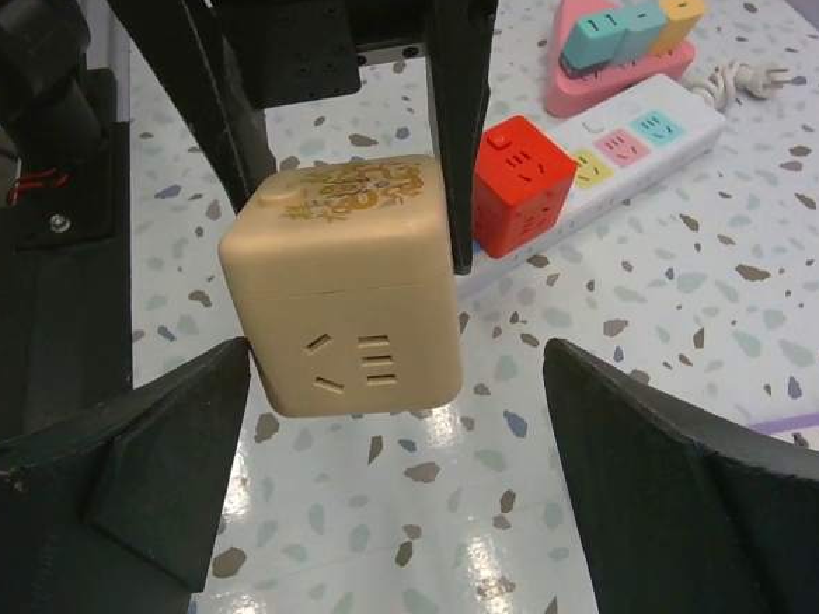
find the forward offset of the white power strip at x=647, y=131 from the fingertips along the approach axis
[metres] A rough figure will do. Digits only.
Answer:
0.30
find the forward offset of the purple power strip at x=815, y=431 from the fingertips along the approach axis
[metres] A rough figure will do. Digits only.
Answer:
0.06
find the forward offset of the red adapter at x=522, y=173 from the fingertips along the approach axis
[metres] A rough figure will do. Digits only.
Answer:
0.19
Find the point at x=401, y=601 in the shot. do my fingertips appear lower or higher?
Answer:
higher
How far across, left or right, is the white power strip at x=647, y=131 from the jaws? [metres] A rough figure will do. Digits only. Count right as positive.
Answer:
0.20
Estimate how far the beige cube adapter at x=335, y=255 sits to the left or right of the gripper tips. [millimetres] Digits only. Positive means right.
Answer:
-14
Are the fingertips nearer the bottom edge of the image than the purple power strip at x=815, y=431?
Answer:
no
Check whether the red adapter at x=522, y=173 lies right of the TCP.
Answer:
yes
